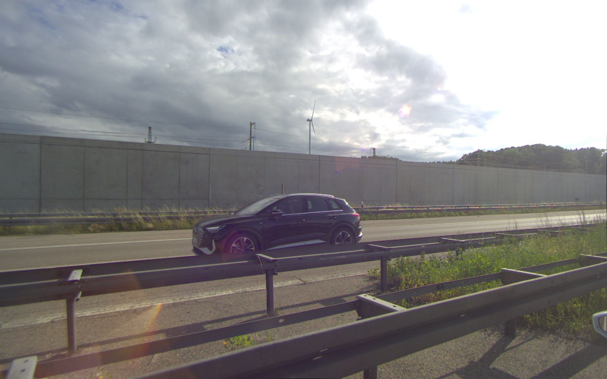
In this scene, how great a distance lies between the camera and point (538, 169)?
167 ft

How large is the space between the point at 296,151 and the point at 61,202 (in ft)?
56.0

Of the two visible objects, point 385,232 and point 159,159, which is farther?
point 159,159

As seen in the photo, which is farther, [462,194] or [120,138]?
[462,194]

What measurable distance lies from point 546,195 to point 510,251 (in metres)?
59.5

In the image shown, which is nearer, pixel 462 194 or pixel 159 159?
pixel 159 159

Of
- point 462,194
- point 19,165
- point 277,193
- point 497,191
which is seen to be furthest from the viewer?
point 497,191

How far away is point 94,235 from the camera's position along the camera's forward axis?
39.6ft

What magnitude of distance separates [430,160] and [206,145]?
26.0 metres

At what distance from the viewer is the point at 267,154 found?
26.3 m

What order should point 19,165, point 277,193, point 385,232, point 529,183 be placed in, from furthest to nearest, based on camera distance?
point 529,183 → point 277,193 → point 19,165 → point 385,232

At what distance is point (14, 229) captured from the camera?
47.3 ft

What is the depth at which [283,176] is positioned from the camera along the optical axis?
27086 mm

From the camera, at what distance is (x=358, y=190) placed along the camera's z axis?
103ft

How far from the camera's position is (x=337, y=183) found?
30050 mm

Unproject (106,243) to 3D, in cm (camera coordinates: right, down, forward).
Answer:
(-638, 158, 994)

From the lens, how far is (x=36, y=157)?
736 inches

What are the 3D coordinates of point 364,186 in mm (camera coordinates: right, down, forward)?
(5979, -519, 31791)

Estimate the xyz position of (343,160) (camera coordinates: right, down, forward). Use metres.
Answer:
(3.70, -2.92, 30.49)

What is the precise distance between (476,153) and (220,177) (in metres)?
73.8

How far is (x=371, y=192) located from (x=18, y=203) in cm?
2755

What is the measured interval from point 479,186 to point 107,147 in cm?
4260

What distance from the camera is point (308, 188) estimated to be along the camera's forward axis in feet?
93.1
